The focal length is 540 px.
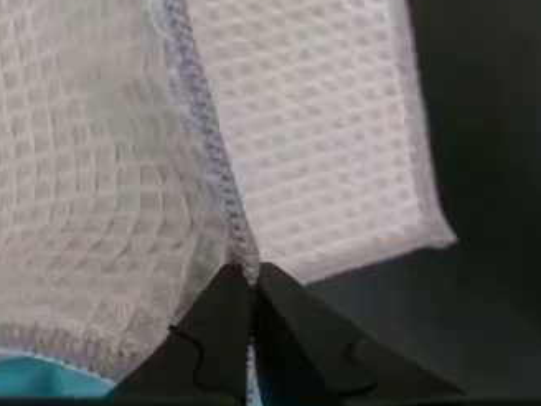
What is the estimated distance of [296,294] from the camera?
0.294ft

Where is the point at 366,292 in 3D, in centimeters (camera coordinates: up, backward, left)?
(-3.6, -22.3, -3.8)

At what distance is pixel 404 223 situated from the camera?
0.713 ft

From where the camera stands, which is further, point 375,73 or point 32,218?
point 375,73

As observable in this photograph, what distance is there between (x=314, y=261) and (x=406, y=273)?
44 millimetres

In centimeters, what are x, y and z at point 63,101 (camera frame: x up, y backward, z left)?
(3.2, -15.9, 6.4)

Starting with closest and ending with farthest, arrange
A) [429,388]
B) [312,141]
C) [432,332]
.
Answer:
1. [429,388]
2. [312,141]
3. [432,332]

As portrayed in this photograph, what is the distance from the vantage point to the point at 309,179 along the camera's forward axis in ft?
0.656

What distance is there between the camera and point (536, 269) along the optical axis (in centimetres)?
24.5

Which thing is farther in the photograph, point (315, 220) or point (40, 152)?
point (315, 220)

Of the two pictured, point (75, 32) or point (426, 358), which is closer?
point (75, 32)

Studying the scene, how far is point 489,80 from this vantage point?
22.1 cm

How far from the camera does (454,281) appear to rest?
0.235 m

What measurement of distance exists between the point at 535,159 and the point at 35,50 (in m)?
0.198

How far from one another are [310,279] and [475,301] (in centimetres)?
7.8

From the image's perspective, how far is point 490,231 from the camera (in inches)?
9.24

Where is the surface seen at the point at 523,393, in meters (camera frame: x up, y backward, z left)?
(-0.085, -0.256, -0.111)

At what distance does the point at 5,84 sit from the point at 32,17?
0.90 inches

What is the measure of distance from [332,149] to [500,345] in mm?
121

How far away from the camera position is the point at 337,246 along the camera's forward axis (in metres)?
0.209

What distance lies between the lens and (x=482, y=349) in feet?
0.806

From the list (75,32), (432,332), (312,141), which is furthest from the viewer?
(432,332)

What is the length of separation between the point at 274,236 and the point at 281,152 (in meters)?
0.031
